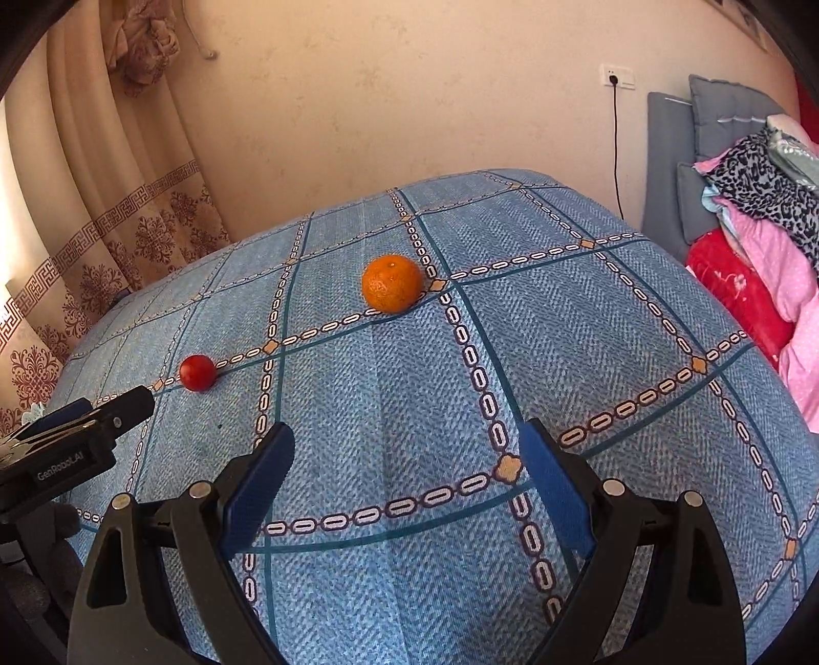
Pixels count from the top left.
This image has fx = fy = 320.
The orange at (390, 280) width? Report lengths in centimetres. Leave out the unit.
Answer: 3.9
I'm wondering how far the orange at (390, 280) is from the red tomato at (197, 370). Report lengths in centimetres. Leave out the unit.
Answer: 15.0
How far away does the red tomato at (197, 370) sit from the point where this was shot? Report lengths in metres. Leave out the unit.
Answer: 0.188
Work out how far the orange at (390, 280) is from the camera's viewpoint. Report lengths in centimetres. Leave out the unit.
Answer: 18.8
